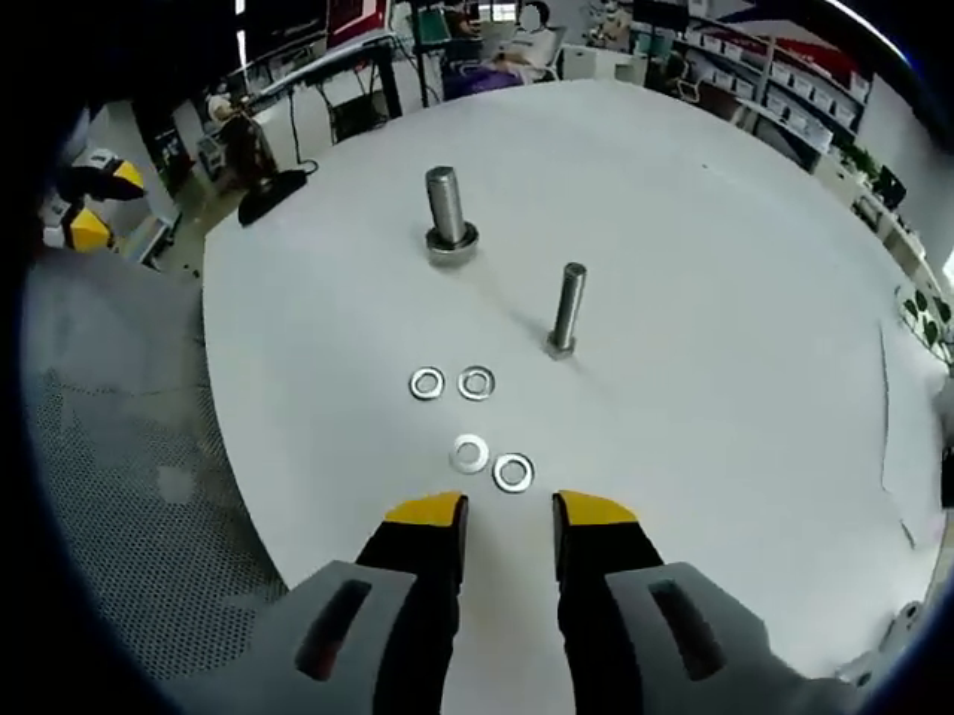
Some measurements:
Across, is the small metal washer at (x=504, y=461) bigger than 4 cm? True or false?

false

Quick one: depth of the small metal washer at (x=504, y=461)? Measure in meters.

0.143 m

